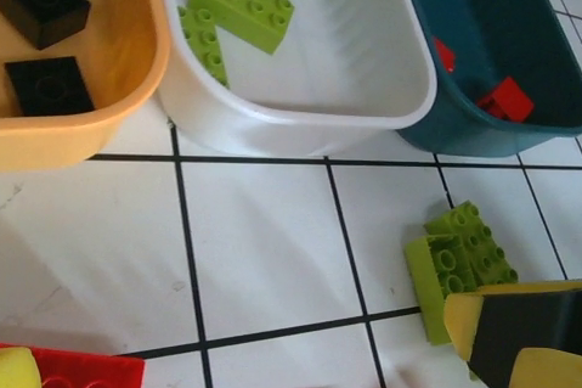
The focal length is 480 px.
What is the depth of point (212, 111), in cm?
22.8
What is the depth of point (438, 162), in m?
0.358
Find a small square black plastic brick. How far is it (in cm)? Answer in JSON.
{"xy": [47, 85], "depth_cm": 22.0}
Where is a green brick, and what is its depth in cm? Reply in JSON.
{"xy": [242, 6], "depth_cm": 30.0}
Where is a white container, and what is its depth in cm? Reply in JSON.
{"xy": [350, 73], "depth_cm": 33.8}
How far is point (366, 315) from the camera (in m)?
0.279
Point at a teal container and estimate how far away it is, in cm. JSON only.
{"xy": [480, 0], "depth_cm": 43.9}
